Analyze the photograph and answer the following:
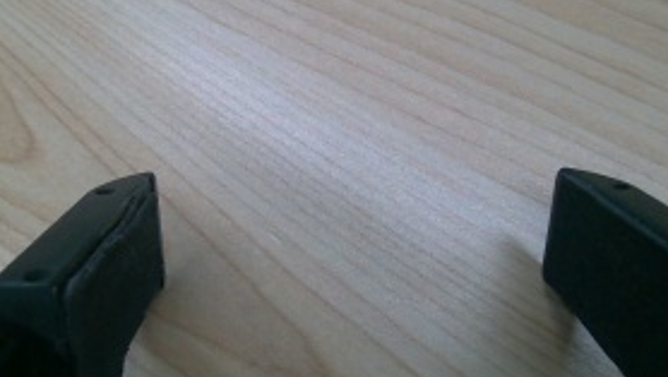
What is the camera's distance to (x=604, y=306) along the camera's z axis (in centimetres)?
8.0

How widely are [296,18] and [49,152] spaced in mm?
70

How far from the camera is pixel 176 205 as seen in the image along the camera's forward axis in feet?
0.37

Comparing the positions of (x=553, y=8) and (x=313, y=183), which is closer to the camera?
(x=313, y=183)

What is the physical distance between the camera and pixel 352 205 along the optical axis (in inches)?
4.56

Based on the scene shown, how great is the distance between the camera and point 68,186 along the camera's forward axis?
0.11 meters

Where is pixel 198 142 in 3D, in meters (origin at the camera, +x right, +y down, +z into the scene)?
(-0.032, -0.011, 0.120)

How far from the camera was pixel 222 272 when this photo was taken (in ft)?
0.35

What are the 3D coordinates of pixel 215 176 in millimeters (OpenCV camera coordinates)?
(-27, -3, 117)

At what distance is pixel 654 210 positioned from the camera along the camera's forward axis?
2.96 inches

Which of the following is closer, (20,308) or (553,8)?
(20,308)

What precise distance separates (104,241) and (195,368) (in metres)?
0.04

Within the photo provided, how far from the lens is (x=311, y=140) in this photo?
12.2 cm

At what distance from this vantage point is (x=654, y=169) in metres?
0.12

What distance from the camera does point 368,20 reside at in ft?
0.45

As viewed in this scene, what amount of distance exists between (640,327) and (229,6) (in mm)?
118

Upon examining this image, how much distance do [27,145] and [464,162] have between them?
102mm

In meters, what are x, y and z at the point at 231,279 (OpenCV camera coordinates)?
(-0.021, 0.019, 0.107)

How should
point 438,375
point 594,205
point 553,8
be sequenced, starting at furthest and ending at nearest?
1. point 553,8
2. point 438,375
3. point 594,205

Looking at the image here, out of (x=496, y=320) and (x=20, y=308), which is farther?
(x=496, y=320)

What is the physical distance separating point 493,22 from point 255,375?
0.350ft

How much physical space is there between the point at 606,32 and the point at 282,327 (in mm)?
114

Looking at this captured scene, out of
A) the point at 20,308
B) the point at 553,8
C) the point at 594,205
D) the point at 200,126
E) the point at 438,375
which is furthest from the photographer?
the point at 553,8
